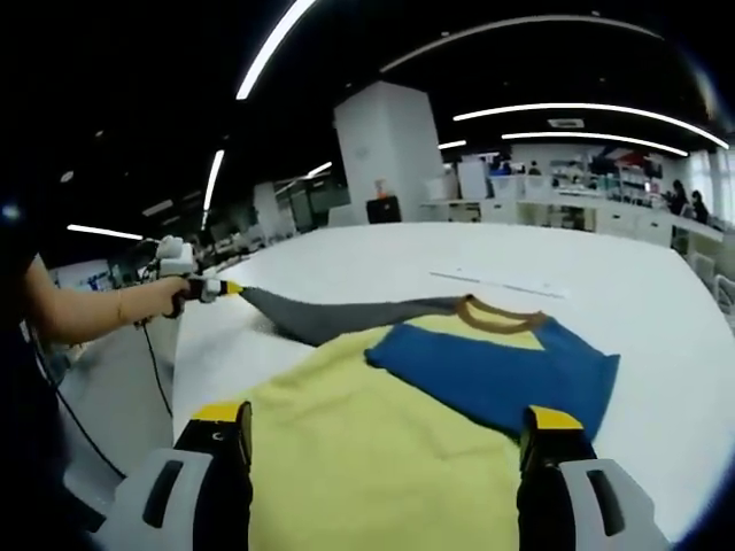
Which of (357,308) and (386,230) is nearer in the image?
(357,308)

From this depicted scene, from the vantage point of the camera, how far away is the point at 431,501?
0.124 metres

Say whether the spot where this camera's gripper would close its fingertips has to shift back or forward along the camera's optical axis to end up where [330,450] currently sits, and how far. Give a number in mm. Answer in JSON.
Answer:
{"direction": "forward", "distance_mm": 55}

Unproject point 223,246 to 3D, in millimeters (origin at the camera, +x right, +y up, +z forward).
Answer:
(-3382, 1073, 4383)

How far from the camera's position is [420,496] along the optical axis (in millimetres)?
130

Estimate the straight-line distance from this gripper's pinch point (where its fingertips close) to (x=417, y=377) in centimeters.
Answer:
12.5

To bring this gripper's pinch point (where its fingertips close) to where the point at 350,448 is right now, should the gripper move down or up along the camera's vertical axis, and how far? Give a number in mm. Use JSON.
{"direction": "down", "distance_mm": 78}

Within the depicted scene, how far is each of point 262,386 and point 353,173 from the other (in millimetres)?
3455

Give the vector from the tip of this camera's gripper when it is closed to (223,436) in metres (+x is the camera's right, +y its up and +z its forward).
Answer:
(-0.070, 0.003, -0.062)

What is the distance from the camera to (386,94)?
7.674 feet

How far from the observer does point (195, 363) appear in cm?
35.3

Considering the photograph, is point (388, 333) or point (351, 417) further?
point (388, 333)

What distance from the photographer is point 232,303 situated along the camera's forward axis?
0.629 m

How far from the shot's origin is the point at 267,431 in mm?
208

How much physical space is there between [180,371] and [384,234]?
38.05 inches

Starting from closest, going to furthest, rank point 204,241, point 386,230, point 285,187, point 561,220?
1. point 386,230
2. point 561,220
3. point 204,241
4. point 285,187

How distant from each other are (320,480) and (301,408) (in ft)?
0.311

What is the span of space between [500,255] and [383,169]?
2692 mm

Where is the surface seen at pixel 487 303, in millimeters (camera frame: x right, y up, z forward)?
(172, -12, 366)

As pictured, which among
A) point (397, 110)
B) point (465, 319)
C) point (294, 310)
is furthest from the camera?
point (397, 110)

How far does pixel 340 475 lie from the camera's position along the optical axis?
0.157m

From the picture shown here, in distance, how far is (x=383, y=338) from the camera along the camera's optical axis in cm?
32.4

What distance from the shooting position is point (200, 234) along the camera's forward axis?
4058 mm

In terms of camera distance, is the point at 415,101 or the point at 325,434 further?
the point at 415,101

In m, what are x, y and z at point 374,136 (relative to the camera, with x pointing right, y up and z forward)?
(-0.073, 2.052, 2.640)

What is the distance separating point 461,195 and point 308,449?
8.789 ft

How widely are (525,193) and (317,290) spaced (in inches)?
87.58
